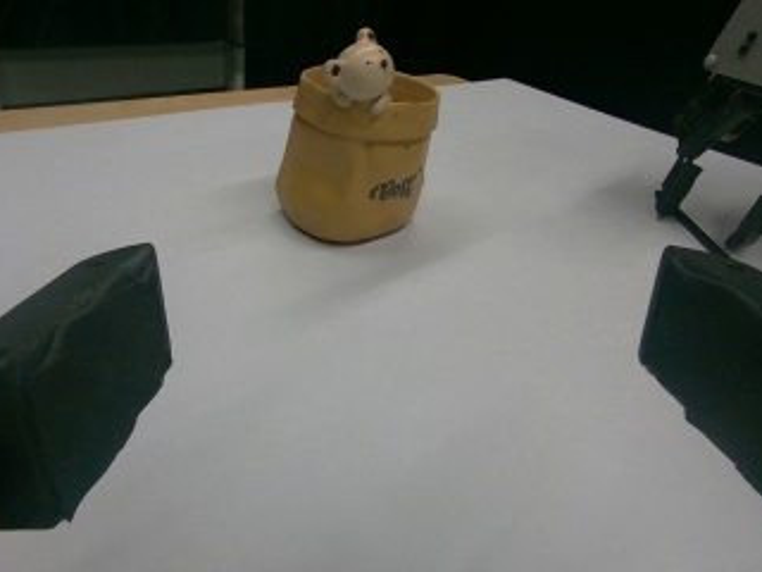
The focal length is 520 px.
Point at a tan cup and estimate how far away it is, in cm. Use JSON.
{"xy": [353, 163], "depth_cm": 25.8}
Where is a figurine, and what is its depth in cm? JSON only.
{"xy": [360, 72], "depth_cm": 22.8}
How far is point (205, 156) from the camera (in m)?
0.361
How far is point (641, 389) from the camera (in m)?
0.224
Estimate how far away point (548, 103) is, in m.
0.624
